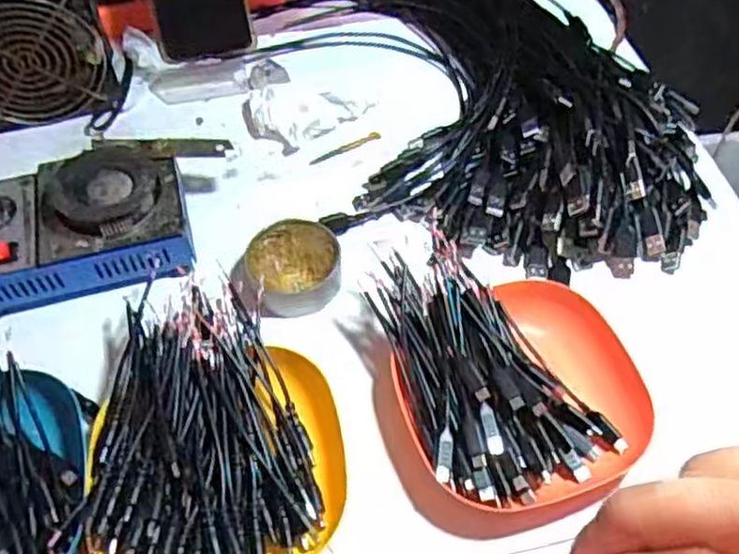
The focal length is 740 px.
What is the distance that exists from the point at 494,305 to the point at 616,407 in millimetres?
94

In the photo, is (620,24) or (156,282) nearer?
(156,282)

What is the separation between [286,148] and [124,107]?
0.479ft

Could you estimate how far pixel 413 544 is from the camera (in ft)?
1.335

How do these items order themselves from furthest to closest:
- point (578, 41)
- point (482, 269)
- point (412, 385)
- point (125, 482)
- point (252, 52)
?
1. point (252, 52)
2. point (578, 41)
3. point (482, 269)
4. point (412, 385)
5. point (125, 482)

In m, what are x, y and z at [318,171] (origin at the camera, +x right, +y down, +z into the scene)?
(-0.039, -0.083, 0.581)

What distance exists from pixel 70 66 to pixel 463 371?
0.398 metres

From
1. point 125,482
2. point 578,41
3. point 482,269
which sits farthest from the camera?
point 578,41

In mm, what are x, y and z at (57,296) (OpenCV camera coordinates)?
(-207, 13, 500)

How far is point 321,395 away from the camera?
435 millimetres

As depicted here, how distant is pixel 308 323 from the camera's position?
494mm

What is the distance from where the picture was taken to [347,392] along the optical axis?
1.527ft

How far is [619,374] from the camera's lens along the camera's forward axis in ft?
1.442

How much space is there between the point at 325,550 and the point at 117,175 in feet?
0.942

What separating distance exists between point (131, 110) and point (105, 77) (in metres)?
0.033

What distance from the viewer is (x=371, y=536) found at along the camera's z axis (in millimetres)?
412

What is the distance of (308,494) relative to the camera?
1.354 feet

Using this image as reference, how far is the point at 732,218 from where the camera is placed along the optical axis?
52.6cm

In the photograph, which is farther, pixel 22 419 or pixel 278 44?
pixel 278 44

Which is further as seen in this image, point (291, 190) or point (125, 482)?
point (291, 190)

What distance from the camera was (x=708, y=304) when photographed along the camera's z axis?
0.499 m

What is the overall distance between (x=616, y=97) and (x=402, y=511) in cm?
32.3

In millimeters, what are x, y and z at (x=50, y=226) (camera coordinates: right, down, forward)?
(-213, -34, 503)
